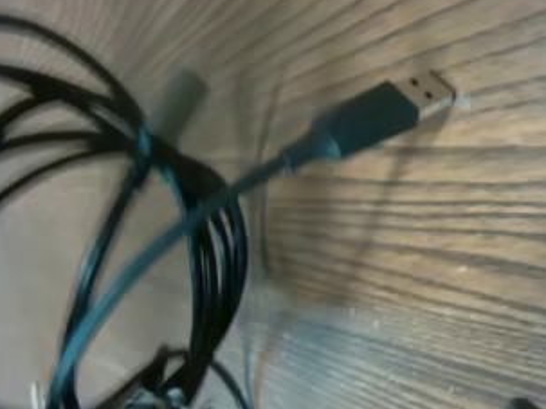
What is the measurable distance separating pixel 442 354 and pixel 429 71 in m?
0.086

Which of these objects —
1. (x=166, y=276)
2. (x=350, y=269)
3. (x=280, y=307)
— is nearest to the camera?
(x=350, y=269)

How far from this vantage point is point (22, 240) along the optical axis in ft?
2.501

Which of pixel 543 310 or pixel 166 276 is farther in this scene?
pixel 166 276

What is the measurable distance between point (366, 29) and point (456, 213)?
63 mm

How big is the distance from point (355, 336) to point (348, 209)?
0.048 meters

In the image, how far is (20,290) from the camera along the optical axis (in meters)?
0.861

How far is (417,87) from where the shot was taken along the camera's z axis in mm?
157

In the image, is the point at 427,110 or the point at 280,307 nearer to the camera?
the point at 427,110

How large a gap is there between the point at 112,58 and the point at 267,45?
0.173 metres

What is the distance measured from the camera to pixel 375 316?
0.200m

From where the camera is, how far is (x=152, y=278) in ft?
1.265

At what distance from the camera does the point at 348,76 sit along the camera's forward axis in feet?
0.619

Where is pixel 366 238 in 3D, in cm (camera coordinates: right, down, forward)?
(3.2, 1.2, 19.7)

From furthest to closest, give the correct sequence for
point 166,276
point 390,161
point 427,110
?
point 166,276
point 390,161
point 427,110

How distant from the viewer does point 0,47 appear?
639mm

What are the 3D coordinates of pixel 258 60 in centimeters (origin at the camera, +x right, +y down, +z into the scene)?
(-0.5, -5.6, 23.2)

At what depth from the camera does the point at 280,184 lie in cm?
23.7

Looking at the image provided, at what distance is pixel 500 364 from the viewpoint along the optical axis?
0.157m

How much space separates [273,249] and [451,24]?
12.9 cm

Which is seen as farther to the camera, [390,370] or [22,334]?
[22,334]

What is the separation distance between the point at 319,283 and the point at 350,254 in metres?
0.026

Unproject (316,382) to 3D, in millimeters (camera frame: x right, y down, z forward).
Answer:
(19, 74, 243)
